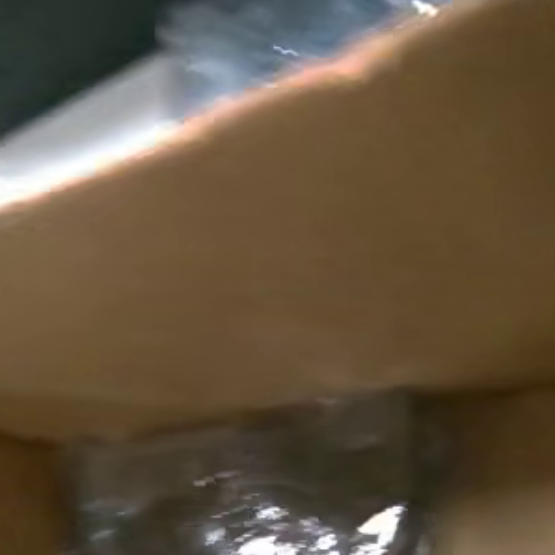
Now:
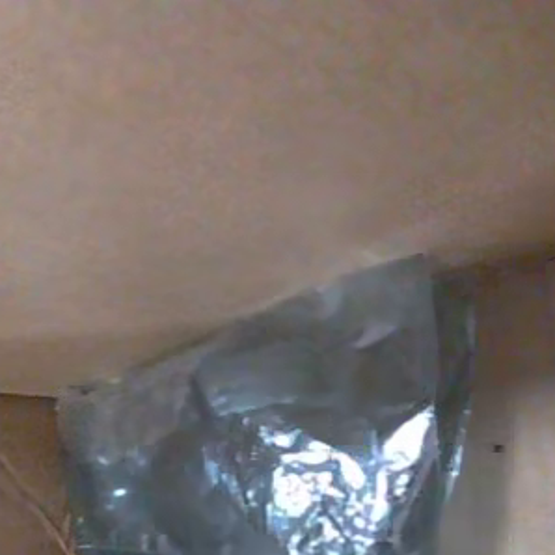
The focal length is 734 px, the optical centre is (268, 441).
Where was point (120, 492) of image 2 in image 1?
[107, 535]
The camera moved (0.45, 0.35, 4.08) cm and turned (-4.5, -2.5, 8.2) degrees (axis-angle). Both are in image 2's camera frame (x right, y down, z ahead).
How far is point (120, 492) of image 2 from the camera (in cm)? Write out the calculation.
In image 1: (107, 535)
Lens distortion: small
Without the rotation = (107, 535) rotated by (4.5, 2.5, -8.2) degrees = (152, 496)
Disparity in x = 152 − 120 = 32 px
Pixels from centre = 152 − 268 = -116 px
Depth = (focal length × move right − pixels from centre × move ahead) ÷ disparity = (734 × 0.45 − (-116) × 4.08) ÷ 32 = (330.3 − (-473.28)) ÷ 32 = 803.58 ÷ 32 = 25.1 cm
